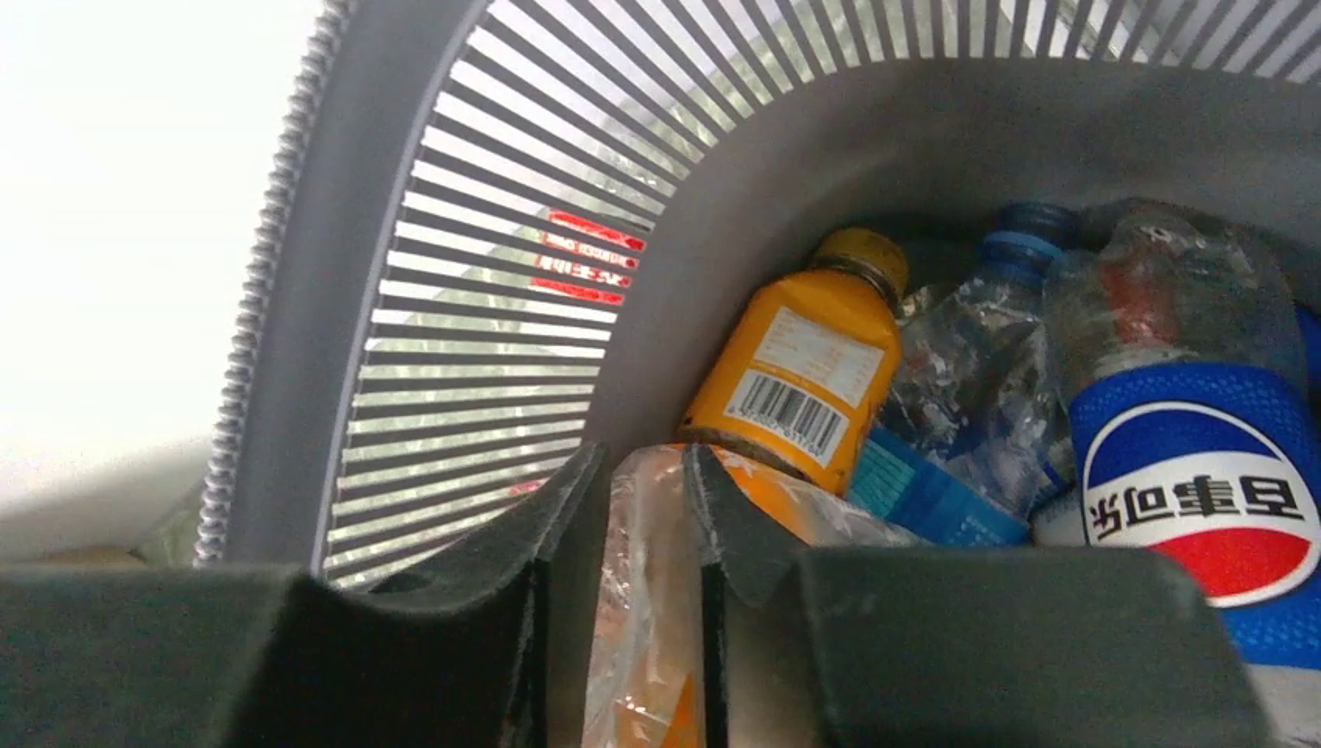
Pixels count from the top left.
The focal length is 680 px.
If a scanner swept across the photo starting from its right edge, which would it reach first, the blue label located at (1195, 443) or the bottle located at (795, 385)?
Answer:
The blue label.
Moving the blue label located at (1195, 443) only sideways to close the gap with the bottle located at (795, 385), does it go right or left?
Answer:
Left.
